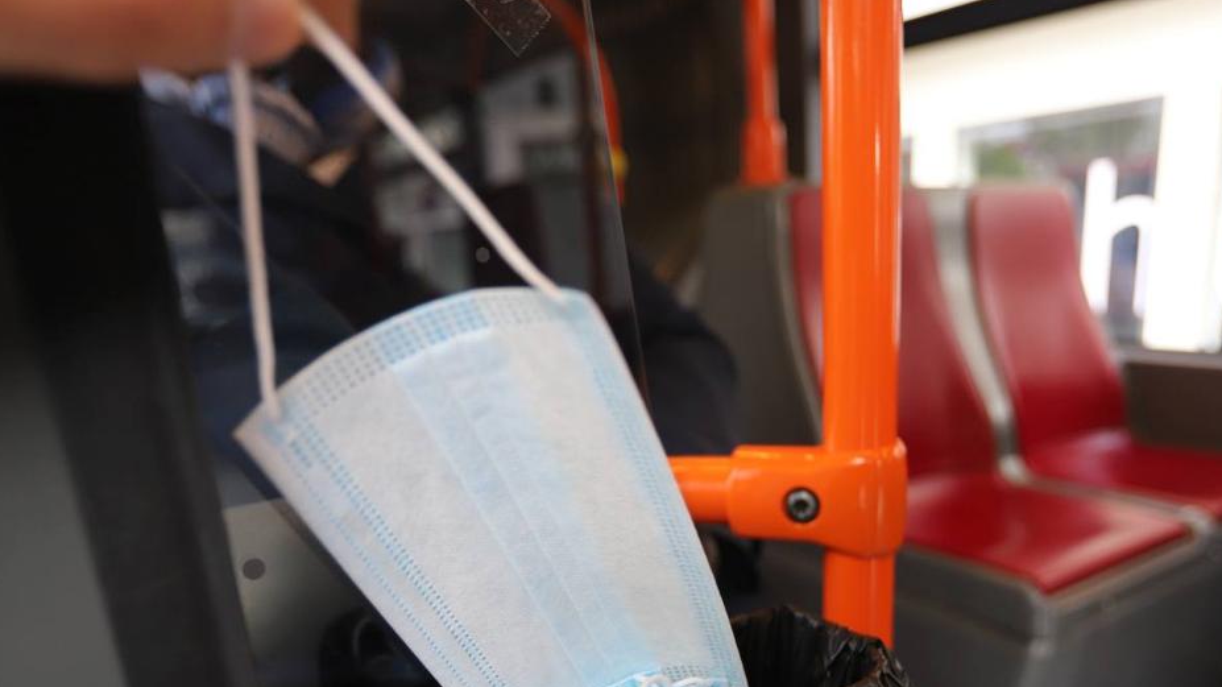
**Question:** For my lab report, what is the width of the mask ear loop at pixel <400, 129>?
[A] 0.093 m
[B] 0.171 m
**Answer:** [A]

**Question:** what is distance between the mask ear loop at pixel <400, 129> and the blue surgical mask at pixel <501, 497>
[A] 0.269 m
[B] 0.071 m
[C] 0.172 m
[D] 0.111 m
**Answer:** [D]

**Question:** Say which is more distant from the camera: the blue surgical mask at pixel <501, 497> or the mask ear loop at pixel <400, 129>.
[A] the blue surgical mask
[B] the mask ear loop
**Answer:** [A]

